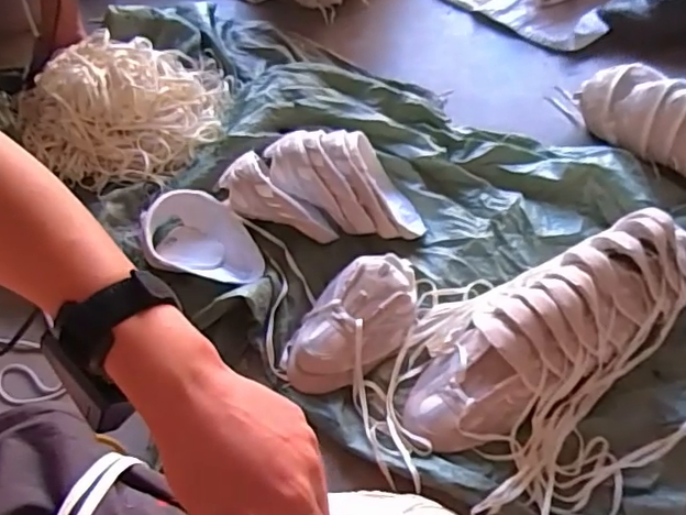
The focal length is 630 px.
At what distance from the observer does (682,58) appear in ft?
5.102

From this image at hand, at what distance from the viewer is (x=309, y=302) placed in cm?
104.4

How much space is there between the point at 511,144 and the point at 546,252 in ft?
0.778

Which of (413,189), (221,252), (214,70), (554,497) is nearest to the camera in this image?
(554,497)

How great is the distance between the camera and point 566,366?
912mm

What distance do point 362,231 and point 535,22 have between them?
804 mm

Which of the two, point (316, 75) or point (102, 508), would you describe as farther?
point (316, 75)

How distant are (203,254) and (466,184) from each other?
0.499 meters

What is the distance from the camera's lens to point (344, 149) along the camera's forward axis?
1.057 m

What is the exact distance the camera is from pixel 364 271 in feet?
3.229

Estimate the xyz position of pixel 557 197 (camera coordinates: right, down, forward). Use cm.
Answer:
(40.1, -11.2, 120.1)

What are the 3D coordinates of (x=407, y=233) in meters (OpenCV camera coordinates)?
(0.112, -0.041, 1.109)

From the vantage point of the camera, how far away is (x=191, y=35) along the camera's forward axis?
130.8 cm

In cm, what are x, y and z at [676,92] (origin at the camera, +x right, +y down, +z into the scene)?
(61.4, -30.3, 119.6)

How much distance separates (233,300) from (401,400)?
0.989 feet

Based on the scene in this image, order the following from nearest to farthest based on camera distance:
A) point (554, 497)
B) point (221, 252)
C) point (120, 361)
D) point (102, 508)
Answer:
1. point (120, 361)
2. point (102, 508)
3. point (554, 497)
4. point (221, 252)

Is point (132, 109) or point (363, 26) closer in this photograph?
point (132, 109)

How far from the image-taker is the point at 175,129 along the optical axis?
3.798 ft

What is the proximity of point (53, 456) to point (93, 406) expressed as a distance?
0.123 meters

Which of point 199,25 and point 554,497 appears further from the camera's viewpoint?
point 199,25

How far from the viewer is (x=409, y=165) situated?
46.86 inches

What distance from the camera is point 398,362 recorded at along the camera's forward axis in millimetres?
1005

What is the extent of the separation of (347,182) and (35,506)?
28.89 inches
